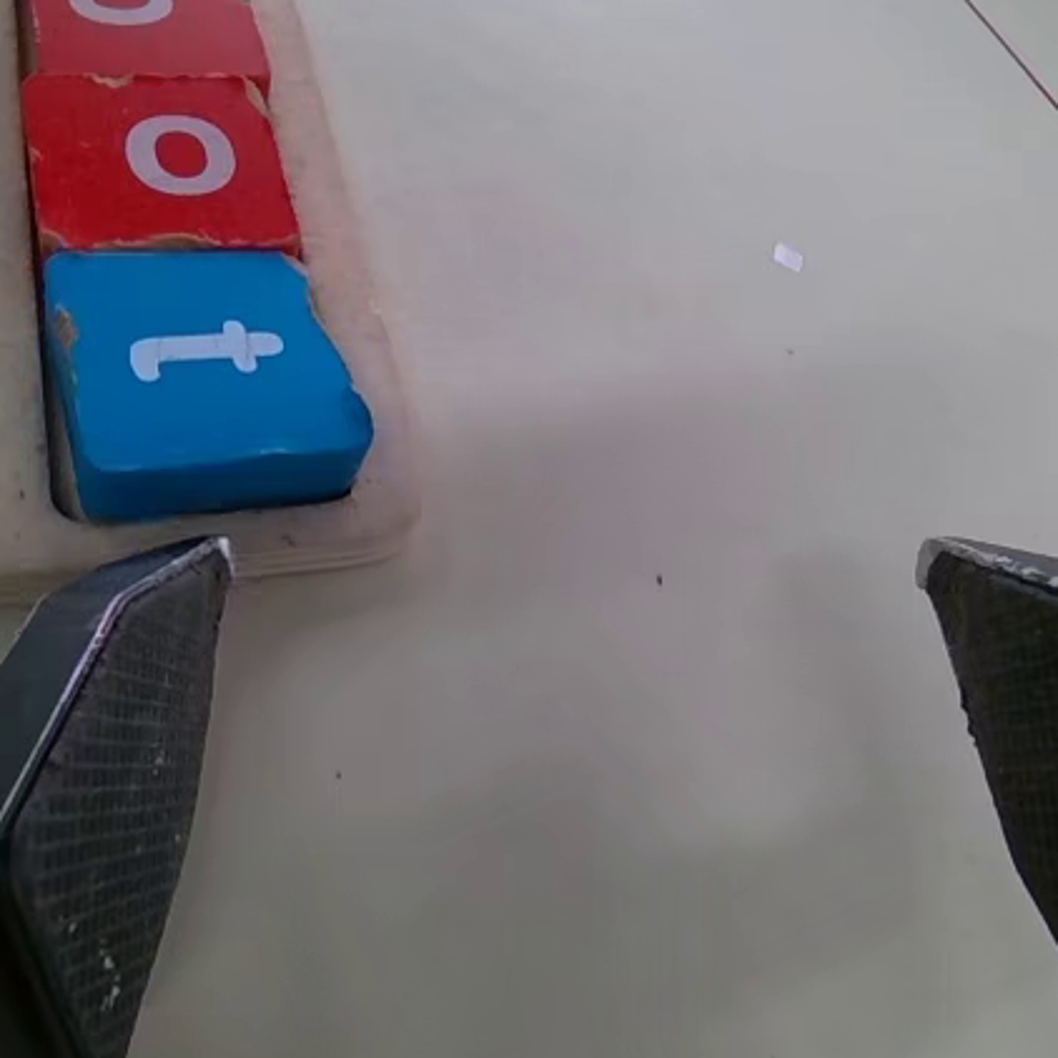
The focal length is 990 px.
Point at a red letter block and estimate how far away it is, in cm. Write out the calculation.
Position in the image: (146, 164)
Edges: (31, 164), (279, 164)
Span in the image = 279 − 31 = 248 px
Actual span ≈ 3.0 cm
Distance from the camera = focal length × actual span ÷ span in the image = 990 × 3.0 ÷ 248 = 12.0 cm
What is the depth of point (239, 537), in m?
0.107
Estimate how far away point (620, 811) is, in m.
0.108
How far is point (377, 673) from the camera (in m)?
0.110
